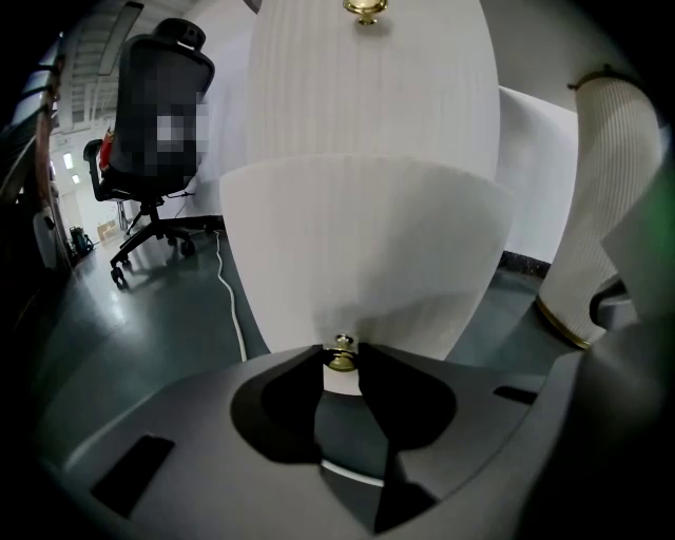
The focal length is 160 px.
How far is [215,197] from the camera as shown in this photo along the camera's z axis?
812 millimetres

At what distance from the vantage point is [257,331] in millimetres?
280

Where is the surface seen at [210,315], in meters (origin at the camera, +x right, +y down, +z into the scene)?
(-0.300, 0.106, 0.305)

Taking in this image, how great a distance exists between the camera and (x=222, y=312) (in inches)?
12.43

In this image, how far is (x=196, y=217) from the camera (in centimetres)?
95.5

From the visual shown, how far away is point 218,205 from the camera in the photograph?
83.1 centimetres

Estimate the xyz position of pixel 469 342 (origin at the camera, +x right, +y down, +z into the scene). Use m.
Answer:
(0.264, 0.145, 0.251)

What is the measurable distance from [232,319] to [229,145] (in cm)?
90.9

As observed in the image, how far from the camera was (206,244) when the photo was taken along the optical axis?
2.249 ft

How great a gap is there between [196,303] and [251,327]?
0.691 feet

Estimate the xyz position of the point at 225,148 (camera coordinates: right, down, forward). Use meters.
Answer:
(-0.622, -0.673, 0.630)

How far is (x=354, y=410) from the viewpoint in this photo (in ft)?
0.553

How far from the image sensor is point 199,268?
0.483 metres

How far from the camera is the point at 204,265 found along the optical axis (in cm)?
49.9
